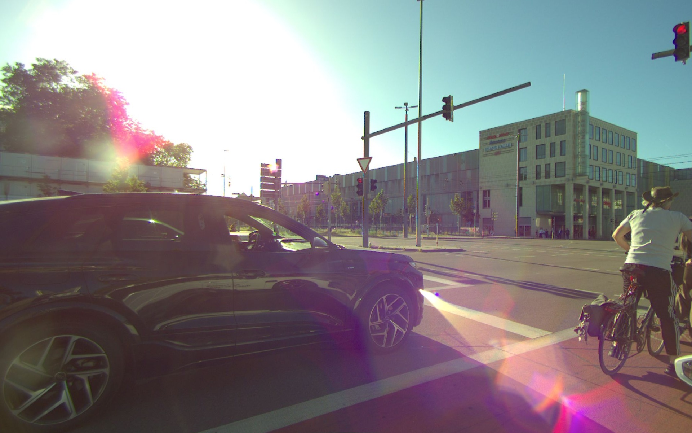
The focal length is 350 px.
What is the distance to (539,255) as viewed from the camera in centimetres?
1528

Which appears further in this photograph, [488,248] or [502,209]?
[502,209]

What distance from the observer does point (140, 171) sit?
43.4 meters

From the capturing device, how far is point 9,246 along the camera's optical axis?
2.47m

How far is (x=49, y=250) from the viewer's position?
2507 mm

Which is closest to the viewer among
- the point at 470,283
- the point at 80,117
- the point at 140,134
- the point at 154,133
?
the point at 470,283

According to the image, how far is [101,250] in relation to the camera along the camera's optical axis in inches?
108

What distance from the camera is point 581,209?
206 ft

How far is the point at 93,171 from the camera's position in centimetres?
4090

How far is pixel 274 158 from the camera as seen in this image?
33211mm

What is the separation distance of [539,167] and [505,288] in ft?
214

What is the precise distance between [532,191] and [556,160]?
637 centimetres

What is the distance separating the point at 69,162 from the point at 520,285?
4790 centimetres

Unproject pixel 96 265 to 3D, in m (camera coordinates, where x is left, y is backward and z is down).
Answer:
(1.81, -2.55, 0.32)

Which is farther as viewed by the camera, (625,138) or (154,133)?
(625,138)

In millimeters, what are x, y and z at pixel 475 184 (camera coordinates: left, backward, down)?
(-26707, -74729, -6981)

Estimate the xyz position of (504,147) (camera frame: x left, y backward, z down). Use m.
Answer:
(-30.42, -69.22, -13.34)

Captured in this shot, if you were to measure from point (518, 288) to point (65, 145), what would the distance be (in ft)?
184

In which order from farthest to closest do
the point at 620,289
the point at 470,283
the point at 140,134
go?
the point at 140,134
the point at 470,283
the point at 620,289

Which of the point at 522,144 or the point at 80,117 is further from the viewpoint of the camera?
the point at 522,144

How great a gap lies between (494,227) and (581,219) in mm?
14554

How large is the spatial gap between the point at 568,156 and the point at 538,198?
8.29 m

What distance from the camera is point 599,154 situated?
65949 mm
